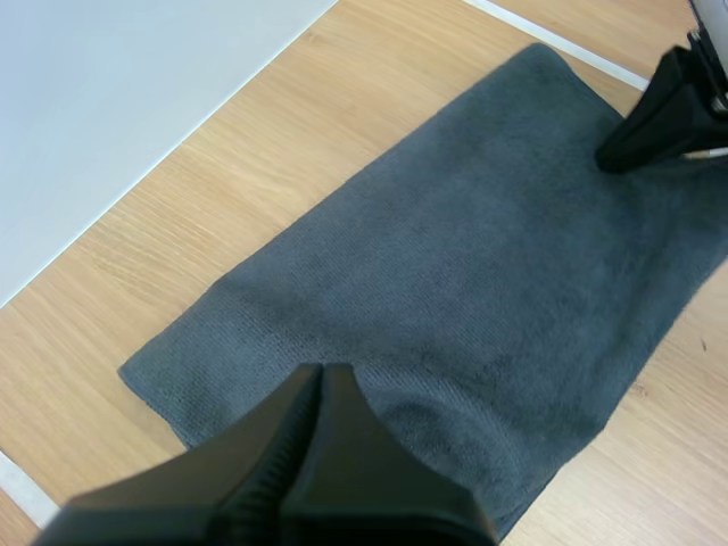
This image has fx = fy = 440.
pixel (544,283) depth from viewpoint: 10 in
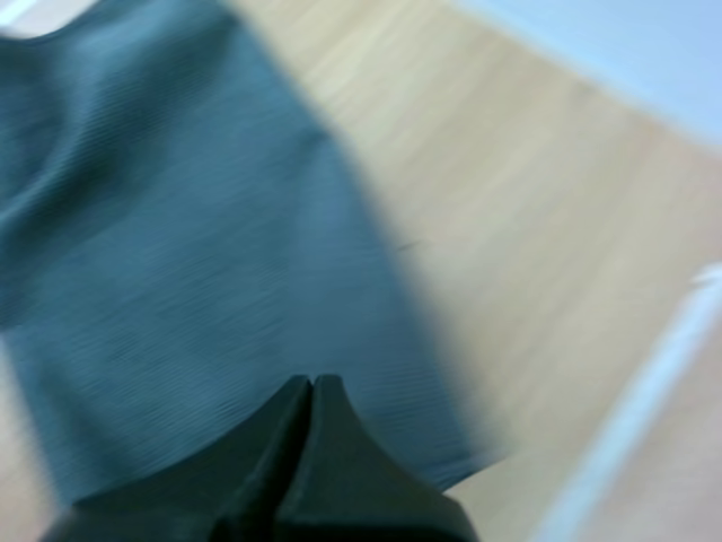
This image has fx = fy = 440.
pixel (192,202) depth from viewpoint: 9 in
